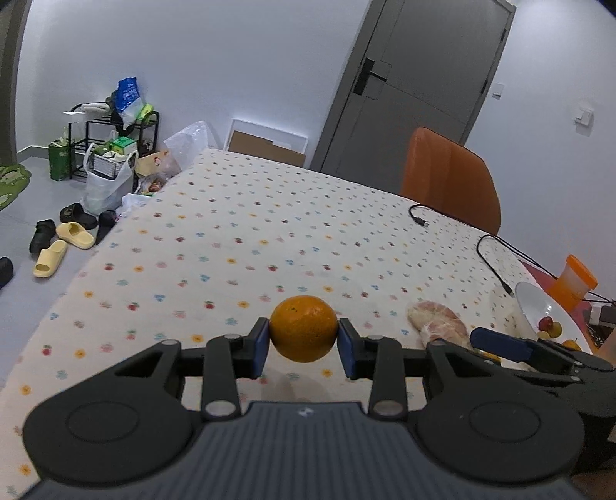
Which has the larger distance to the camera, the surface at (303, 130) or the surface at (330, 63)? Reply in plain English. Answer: Ranking the surface at (303, 130) and the surface at (330, 63) by depth, the farther comes out as the surface at (303, 130).
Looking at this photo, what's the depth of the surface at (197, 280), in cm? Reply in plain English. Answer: The distance between the lens and the surface at (197, 280) is 21.4 centimeters.
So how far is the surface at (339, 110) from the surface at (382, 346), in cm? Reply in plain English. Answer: The distance from the surface at (339, 110) to the surface at (382, 346) is 162.7 centimeters.
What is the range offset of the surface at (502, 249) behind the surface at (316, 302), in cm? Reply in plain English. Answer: Seen from the camera, the surface at (502, 249) lies further off than the surface at (316, 302) by about 41.0 centimeters.
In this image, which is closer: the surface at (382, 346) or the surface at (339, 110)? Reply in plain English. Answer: Between the surface at (382, 346) and the surface at (339, 110), the one more in the foreground is the surface at (382, 346).
